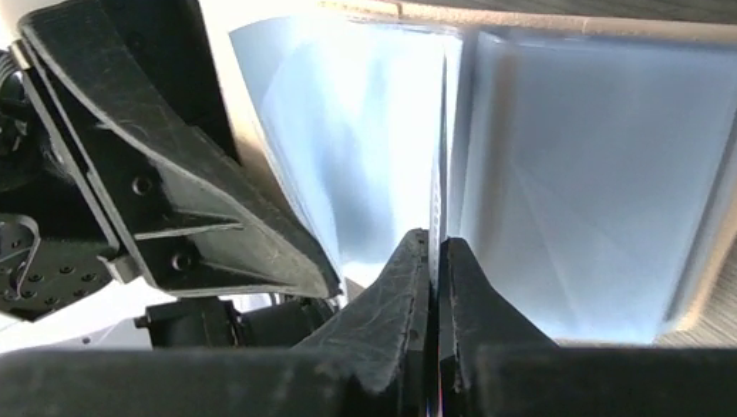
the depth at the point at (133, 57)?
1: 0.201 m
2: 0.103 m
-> 1
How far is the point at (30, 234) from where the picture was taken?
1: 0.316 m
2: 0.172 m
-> 1
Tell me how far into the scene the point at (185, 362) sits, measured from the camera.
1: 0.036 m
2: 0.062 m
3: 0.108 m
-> 1
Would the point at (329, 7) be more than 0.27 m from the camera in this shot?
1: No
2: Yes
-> 1
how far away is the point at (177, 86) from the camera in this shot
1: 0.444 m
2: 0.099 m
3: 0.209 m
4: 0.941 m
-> 3
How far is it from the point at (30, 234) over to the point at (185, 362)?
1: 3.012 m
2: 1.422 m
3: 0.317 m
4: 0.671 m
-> 3
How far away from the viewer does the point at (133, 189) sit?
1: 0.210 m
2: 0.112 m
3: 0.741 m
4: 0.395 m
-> 1
